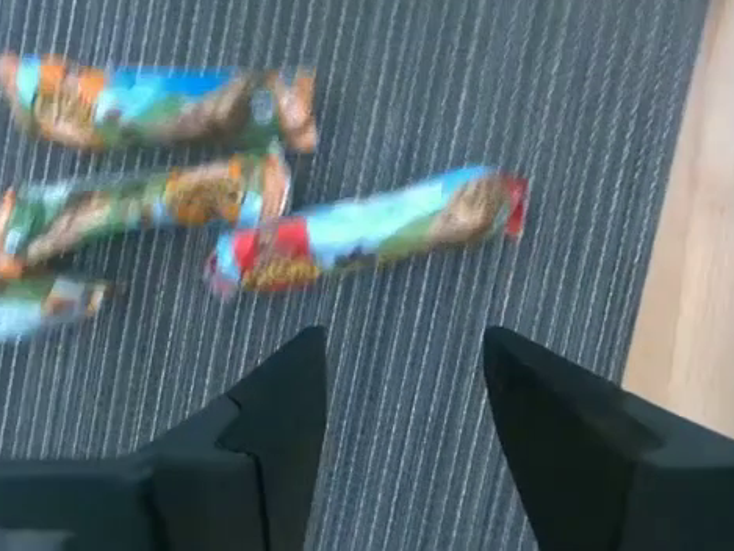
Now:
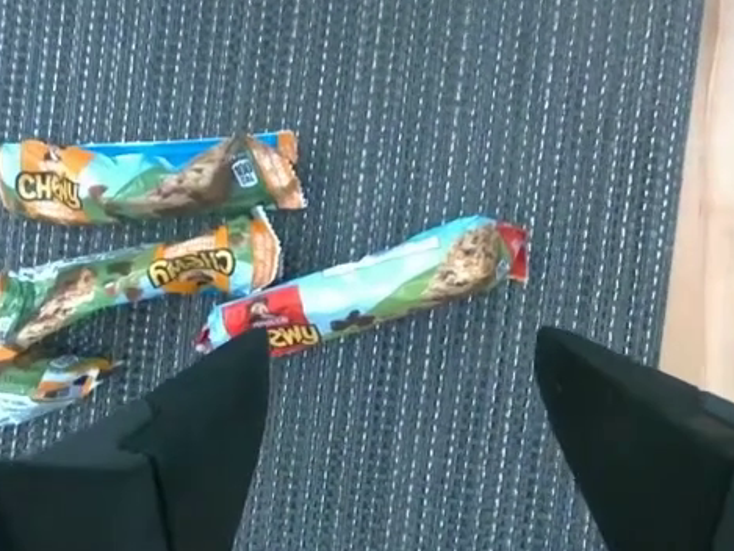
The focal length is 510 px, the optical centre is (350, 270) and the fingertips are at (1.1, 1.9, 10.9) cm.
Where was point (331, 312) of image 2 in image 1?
[335, 247]
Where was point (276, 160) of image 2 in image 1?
[292, 100]
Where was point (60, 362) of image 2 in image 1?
[66, 280]
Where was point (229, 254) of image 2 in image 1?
[240, 185]
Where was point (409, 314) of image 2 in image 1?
[408, 258]
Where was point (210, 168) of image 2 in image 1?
[228, 102]
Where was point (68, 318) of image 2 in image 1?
[76, 236]
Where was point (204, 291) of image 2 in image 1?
[213, 218]
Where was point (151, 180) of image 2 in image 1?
[167, 109]
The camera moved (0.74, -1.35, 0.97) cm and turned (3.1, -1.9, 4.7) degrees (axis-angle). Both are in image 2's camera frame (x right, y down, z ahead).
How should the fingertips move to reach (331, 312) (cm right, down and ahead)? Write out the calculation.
In image 1: (335, 247)
Lens distortion: small
With the camera's turn undone = (335, 247) rotated by (-3.1, 1.9, -4.7) degrees = (351, 275)
Parallax in y = 275 - 312 = -37 px
Pixels from centre = 275 - 270 = 5 px
Depth = (focal length × move down - pixels from centre × move ahead) / parallax = (510 × (-1.35) - 5 × 0.97) / (-37) = (-688.5 - 4.85) / (-37) = -693.35 / (-37) = 18.7 cm
Right of the camera = (x - centre x) × depth / focal length = (331 - 350) × 18.7 / 510 = -0.7 cm
Down from the camera = (y - centre y) × depth / focal length = (312 - 270) × 18.7 / 510 = 1.5 cm
Offset = (right, down, depth) - fingertips = (-0.7, 1.5, 18.7) - (1.1, 1.9, 10.9) = (-1.8, -0.4, 7.8) cm
If I closed now, would that point be between the fingertips? no
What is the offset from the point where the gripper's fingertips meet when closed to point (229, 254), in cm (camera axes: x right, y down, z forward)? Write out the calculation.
In image 1: (240, 185)
Lens distortion: small
With the camera's turn undone = (240, 185) rotated by (-3.1, 1.9, -4.7) degrees = (253, 222)
Parallax in y = 222 - 254 = -32 px
Pixels from centre = 222 - 270 = -48 px
Depth = (focal length × move down - pixels from centre × move ahead) / parallax = (510 × (-1.35) - (-48) × 0.97) / (-32) = (-688.5 - (-46.56)) / (-32) = -641.94 / (-32) = 20.1 cm
Right of the camera = (x - centre x) × depth / focal length = (229 - 350) × 20.1 / 510 = -4.8 cm
Down from the camera = (y - centre y) × depth / focal length = (254 - 270) × 20.1 / 510 = -0.6 cm
Offset = (right, down, depth) - fingertips = (-4.8, -0.6, 20.1) - (1.1, 1.9, 10.9) = (-5.9, -2.5, 9.2) cm
If I closed now, would that point be between the fingertips? no
